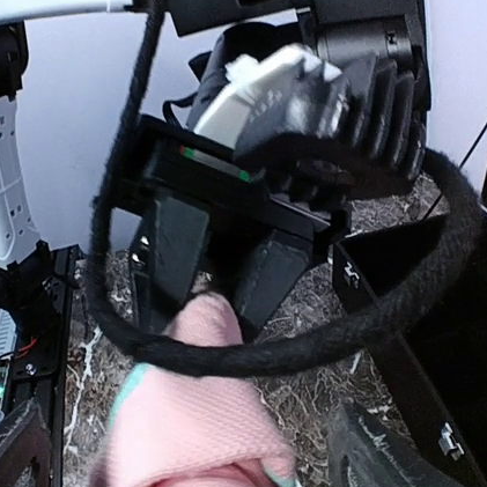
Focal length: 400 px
Operator: Please report the left/right offset of the black box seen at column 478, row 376 from the gripper.
A. 27 centimetres to the left
B. 27 centimetres to the right
Robot: B
Operator: How far should the end effector advance along its axis to be level with the black box?
A. 8 centimetres
B. 14 centimetres
Robot: B
